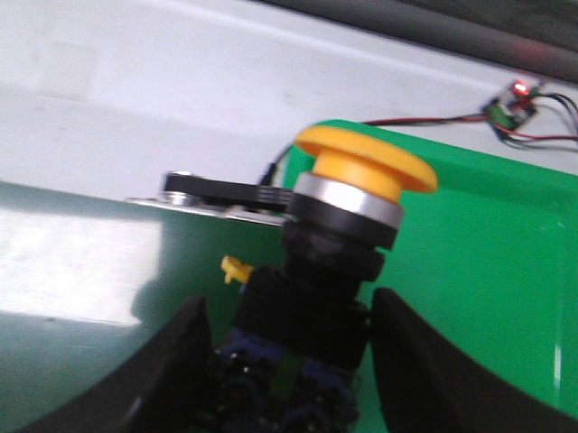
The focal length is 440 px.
Depth of the button seen at x=336, y=262 from the viewer?
About 0.101 m.
Estimate the camera's range to pixel x=539, y=45.
About 0.364 m.
How far is pixel x=549, y=223 from where the picture was taken?
About 0.362 m.
From pixel x=214, y=179, how far is pixel x=539, y=45?
About 0.284 m.
